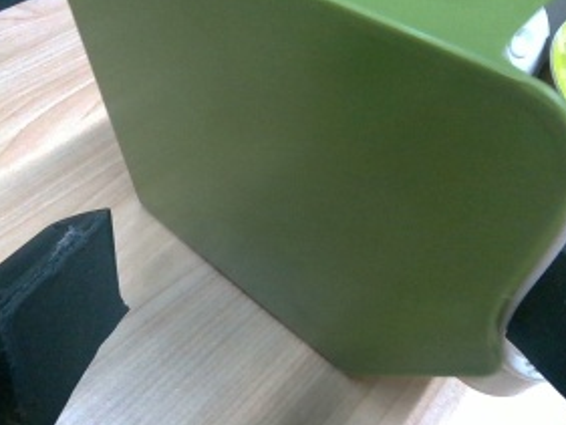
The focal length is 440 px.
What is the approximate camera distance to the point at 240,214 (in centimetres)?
13.6

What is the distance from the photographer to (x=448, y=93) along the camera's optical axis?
2.53 inches

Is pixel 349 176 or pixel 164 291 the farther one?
pixel 164 291

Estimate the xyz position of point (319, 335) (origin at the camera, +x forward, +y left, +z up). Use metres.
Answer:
(0.151, -0.012, -0.043)

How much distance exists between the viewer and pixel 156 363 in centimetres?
16.0

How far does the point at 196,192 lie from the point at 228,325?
56mm

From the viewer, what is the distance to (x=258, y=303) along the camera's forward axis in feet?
0.58

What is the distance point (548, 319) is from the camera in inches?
3.01

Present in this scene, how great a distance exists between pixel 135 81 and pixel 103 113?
128mm

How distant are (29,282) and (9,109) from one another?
0.22 m

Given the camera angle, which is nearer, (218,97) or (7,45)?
(218,97)

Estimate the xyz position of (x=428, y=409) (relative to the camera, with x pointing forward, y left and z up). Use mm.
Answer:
(154, -51, -70)

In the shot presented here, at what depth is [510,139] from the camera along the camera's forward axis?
6.2 cm

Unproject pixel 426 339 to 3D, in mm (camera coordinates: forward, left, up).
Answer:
(107, -35, -31)

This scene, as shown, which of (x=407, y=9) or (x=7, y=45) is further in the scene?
(x=7, y=45)

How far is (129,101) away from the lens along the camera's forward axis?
14.1 cm

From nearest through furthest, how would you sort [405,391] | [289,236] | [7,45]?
[289,236] → [405,391] → [7,45]

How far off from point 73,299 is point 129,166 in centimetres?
10.9

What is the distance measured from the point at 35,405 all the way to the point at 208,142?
0.253ft

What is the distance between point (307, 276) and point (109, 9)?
0.302ft

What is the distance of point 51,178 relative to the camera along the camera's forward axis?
0.698 ft

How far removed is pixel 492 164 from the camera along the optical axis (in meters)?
0.07

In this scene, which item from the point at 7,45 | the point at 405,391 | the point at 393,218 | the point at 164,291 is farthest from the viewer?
the point at 7,45
